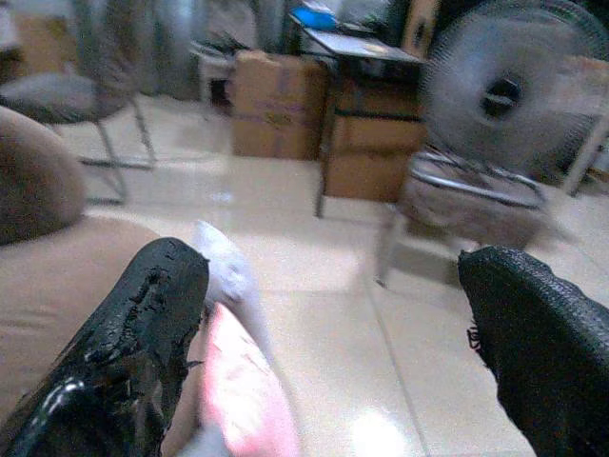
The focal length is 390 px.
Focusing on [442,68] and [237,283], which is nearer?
[237,283]

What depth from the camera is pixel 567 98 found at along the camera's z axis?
0.975 m

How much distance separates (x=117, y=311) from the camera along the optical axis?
66mm

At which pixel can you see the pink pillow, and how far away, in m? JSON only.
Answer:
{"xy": [239, 390], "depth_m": 0.599}

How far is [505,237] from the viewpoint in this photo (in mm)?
1084

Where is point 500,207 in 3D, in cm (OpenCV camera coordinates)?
(54.2, -5.1, 106.8)

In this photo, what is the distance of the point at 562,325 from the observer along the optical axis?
0.066 m

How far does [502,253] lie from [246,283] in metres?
0.742

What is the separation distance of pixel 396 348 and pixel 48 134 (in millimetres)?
1016

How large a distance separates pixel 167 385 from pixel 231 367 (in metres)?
0.601

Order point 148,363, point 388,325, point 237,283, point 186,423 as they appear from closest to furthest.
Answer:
point 148,363, point 186,423, point 237,283, point 388,325

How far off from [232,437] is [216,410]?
4.5 cm

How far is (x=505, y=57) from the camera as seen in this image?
986 millimetres

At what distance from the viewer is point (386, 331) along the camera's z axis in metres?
1.164

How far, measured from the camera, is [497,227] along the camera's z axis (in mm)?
1079

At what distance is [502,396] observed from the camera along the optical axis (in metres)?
0.087

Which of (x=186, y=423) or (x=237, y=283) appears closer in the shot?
(x=186, y=423)

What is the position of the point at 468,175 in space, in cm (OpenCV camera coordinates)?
(51.5, -15.5, 120.7)
